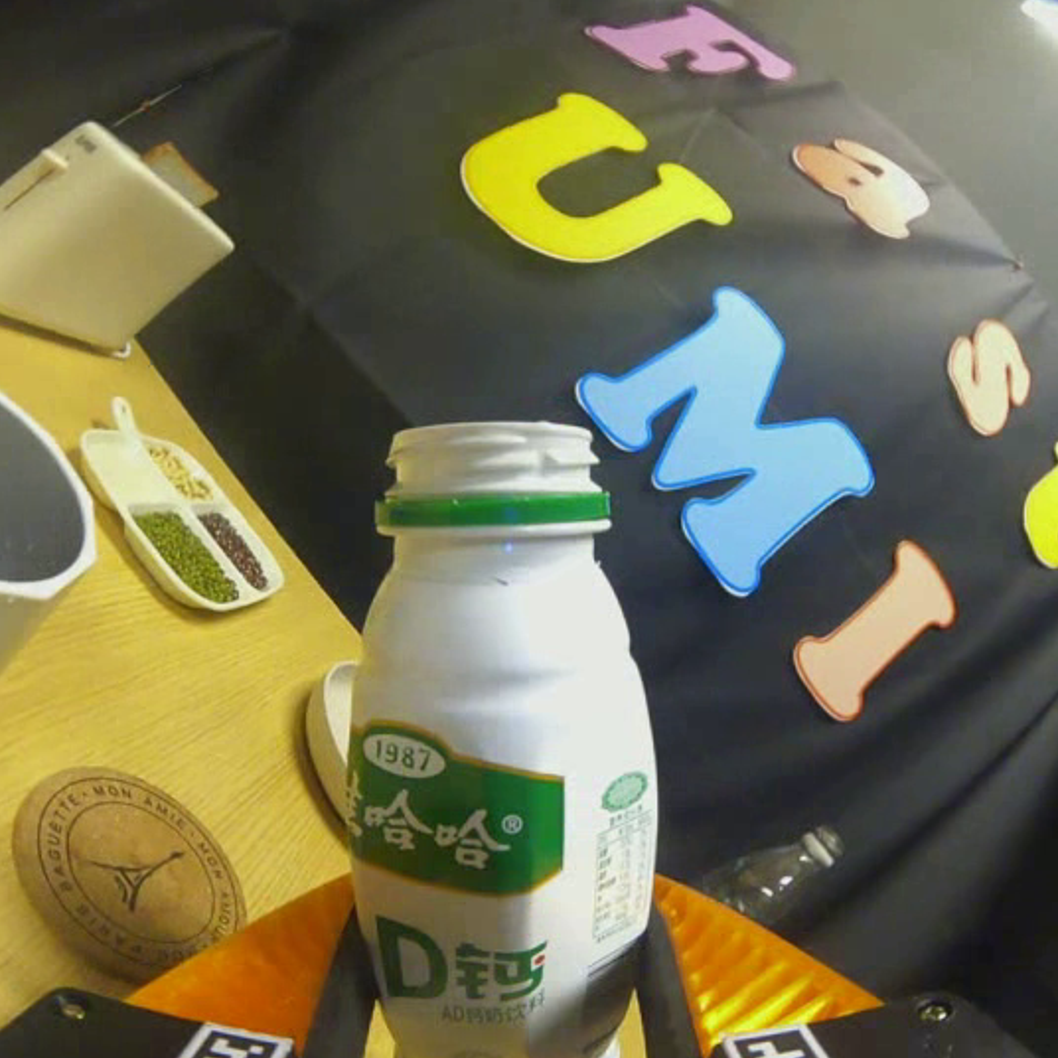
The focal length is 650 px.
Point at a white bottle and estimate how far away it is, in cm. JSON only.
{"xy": [498, 760], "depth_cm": 9.1}
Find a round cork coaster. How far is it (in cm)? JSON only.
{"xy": [129, 875], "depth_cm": 17.6}
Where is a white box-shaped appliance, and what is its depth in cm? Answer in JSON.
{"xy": [85, 237], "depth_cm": 30.3}
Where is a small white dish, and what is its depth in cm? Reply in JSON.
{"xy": [182, 524], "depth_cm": 39.5}
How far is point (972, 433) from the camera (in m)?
0.818
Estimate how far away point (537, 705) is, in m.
0.092
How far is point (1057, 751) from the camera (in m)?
0.733
